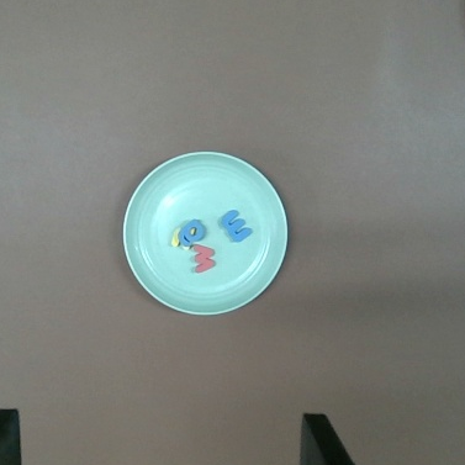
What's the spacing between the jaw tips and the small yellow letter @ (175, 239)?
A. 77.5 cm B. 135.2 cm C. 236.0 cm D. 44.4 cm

D

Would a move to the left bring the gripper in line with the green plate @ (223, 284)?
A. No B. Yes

A

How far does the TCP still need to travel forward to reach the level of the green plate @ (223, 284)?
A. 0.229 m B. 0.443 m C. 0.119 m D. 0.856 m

B

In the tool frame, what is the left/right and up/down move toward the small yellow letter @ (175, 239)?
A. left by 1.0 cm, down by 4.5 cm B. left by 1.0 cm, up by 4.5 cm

B

